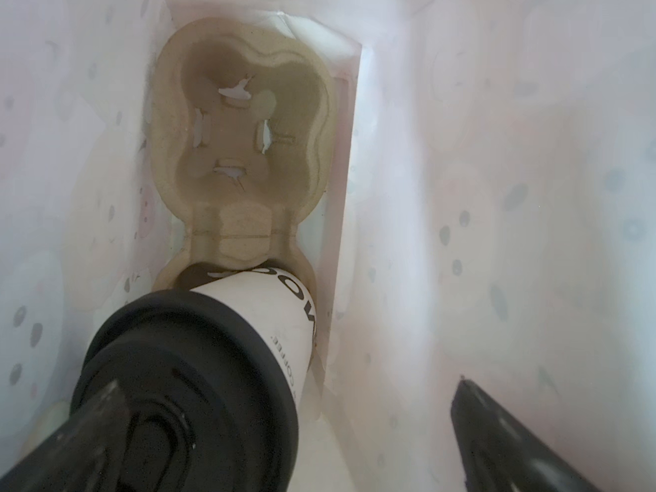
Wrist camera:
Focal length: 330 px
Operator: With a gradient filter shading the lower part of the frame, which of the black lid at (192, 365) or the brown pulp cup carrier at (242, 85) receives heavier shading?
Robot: The black lid.
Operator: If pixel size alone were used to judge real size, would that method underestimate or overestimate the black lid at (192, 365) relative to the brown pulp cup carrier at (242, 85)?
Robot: Overestimate.
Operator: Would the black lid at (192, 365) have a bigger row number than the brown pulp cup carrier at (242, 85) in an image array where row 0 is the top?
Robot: Yes.
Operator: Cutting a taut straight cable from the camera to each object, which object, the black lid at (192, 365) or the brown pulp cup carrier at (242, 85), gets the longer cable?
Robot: The brown pulp cup carrier.
